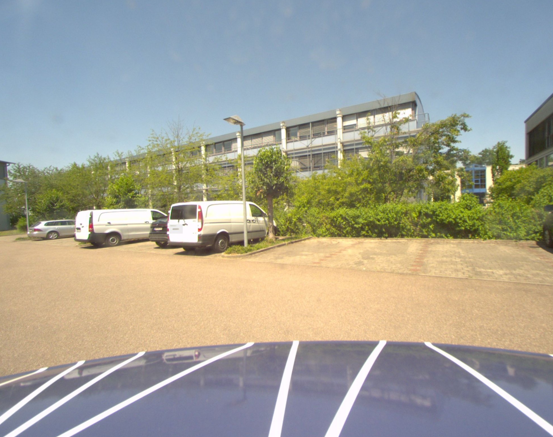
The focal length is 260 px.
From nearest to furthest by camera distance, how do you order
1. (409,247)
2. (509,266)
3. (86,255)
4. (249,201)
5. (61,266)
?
(509,266)
(409,247)
(61,266)
(86,255)
(249,201)

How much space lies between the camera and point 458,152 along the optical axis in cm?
1176

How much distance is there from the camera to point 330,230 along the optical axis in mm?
11852

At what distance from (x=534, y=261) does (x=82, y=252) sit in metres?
17.2

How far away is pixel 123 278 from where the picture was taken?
718 centimetres

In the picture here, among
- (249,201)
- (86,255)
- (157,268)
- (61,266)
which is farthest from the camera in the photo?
(249,201)

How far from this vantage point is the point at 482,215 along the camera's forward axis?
8472mm

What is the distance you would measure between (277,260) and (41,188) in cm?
3870

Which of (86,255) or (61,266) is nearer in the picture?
(61,266)

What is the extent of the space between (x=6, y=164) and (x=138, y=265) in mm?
47294

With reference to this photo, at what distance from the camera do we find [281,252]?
9434 mm

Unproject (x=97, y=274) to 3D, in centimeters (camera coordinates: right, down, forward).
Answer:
(-517, 163, 802)

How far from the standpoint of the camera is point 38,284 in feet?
24.1

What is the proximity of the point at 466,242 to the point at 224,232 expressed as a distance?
8823 millimetres

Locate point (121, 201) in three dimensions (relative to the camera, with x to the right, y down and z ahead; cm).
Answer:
(-896, -104, 1587)

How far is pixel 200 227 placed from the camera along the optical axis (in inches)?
340

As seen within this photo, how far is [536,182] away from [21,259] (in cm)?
2490

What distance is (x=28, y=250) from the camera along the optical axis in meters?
15.4

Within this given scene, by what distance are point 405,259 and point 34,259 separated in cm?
1477

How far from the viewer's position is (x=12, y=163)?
4041cm

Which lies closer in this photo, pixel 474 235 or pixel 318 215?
pixel 474 235

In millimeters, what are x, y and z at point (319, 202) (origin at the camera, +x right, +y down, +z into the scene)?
(2440, -856, 13880)
